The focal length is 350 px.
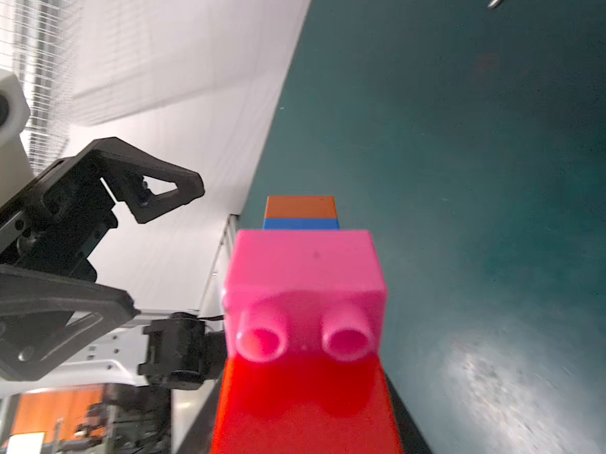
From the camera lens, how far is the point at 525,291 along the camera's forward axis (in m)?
0.213

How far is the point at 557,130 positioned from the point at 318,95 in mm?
330

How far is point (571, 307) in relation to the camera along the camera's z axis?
19.3cm

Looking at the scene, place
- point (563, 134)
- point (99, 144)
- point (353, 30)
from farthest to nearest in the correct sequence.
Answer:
point (353, 30), point (99, 144), point (563, 134)

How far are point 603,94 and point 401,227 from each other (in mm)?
157

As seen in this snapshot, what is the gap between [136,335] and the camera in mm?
472

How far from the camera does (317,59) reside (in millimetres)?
517

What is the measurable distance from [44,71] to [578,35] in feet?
2.309

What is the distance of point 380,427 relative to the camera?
0.067 metres

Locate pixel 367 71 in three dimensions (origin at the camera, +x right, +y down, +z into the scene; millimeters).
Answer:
(75, -169, 390)

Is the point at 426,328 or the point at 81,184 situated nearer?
the point at 81,184

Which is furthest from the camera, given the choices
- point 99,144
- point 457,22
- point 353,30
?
point 353,30

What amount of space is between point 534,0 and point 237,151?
1.922 feet

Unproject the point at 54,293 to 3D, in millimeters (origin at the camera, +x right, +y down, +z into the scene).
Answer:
(-119, 29, 165)

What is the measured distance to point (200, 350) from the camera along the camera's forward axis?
504mm

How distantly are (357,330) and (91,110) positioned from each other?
71.5 centimetres

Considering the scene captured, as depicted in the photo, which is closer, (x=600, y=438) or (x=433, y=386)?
(x=600, y=438)

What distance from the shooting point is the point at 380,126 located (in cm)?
35.5

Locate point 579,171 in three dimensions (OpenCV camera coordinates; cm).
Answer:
(15.5, -3.0, 19.7)

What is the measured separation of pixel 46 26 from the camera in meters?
0.513

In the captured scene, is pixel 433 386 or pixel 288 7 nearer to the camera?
pixel 433 386

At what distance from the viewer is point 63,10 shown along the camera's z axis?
0.512 meters

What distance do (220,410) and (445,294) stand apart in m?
0.226
